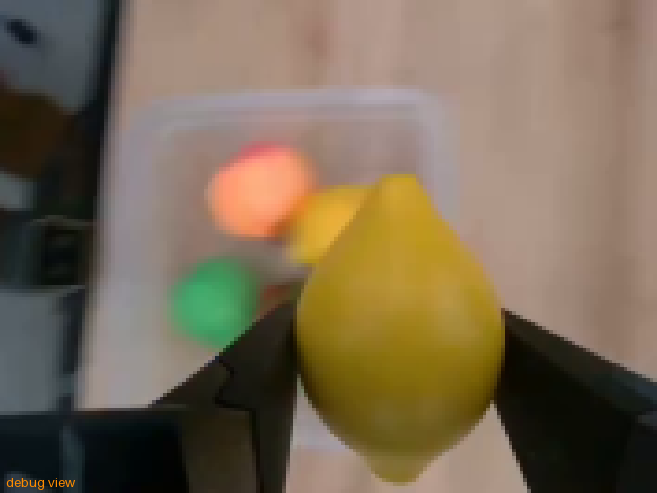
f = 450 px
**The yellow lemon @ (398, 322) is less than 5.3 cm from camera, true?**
no

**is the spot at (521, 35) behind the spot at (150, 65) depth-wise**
no

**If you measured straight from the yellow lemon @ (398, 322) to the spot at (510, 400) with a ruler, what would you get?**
~3.6 cm

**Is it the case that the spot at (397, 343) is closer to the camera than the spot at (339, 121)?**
yes

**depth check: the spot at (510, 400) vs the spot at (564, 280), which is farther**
the spot at (564, 280)

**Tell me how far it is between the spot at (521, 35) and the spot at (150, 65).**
~24.6 cm

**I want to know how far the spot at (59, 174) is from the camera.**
~28.4 cm

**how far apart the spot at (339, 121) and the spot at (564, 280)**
~15.5 cm

